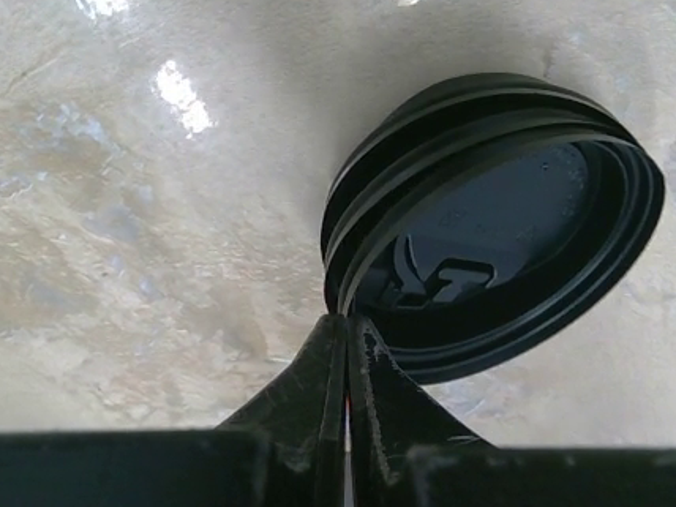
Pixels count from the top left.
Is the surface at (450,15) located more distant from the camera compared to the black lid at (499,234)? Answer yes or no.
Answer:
No.
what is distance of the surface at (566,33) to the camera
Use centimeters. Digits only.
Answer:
16.0
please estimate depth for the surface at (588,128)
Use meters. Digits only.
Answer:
0.143
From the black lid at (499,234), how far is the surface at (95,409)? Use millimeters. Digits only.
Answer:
168
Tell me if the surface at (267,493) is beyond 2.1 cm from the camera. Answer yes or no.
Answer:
Yes.
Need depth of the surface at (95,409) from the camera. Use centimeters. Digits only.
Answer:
24.2
